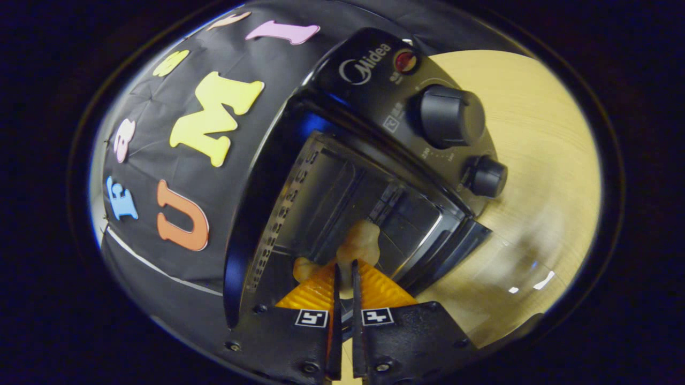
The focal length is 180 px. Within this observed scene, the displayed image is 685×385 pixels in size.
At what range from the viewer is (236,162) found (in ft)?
1.66

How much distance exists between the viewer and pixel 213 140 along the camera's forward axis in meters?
0.44

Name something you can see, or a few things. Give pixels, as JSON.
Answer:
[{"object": "open electric oven", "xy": [342, 187]}]

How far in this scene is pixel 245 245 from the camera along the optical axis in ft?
0.25

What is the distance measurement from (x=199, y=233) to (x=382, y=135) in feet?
2.35

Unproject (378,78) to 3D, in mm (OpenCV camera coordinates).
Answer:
(14, -54, 52)

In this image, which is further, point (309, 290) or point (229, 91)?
point (229, 91)

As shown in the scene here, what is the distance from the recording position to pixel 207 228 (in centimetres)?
48.2

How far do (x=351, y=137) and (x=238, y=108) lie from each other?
60.9 centimetres

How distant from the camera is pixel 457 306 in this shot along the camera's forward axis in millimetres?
109

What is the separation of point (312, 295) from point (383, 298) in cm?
3.8

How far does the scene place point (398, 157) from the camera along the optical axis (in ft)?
0.25

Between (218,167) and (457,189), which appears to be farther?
(218,167)

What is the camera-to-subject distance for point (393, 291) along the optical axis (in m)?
0.08

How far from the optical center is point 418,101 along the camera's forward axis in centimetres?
6.2

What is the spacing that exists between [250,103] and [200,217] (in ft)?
1.65

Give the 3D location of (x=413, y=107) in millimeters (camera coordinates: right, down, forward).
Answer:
(31, -46, 62)

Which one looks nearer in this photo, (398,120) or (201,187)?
(398,120)
